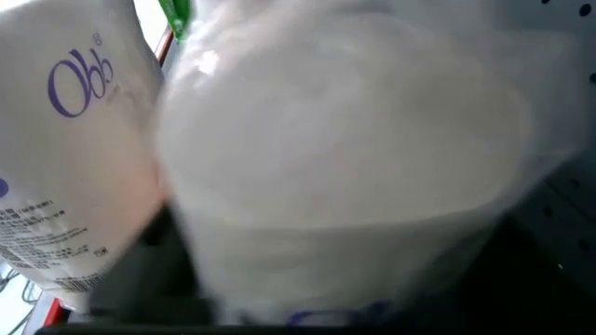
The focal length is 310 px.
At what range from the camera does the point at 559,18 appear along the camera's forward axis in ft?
0.604

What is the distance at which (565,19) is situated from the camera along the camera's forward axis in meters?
0.181
